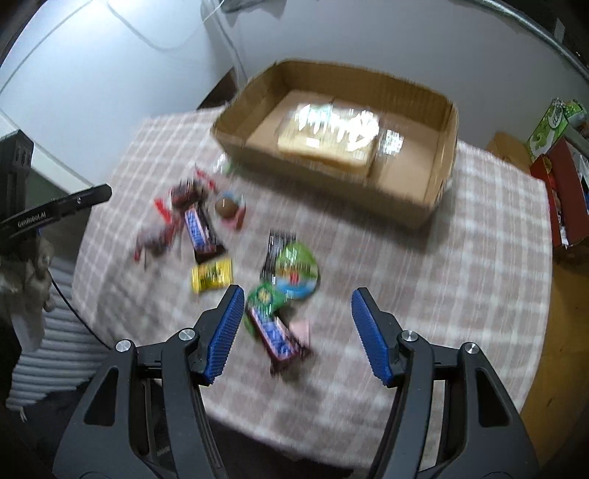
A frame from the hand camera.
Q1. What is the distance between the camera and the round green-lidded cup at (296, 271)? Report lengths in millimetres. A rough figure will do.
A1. About 207 millimeters from the camera.

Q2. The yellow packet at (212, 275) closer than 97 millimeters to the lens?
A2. No.

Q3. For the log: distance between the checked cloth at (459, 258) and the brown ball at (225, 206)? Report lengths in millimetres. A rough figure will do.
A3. Somewhere around 267 millimeters.

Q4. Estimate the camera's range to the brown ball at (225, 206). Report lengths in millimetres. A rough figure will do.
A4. Approximately 253 millimeters.

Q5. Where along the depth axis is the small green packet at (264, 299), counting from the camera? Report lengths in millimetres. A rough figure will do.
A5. Depth: 201 millimeters.

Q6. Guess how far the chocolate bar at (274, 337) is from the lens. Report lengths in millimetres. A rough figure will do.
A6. Roughly 181 millimeters.

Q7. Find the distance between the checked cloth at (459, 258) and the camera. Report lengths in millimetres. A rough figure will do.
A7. Roughly 191 millimeters.

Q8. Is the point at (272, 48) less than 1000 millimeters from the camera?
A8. Yes.

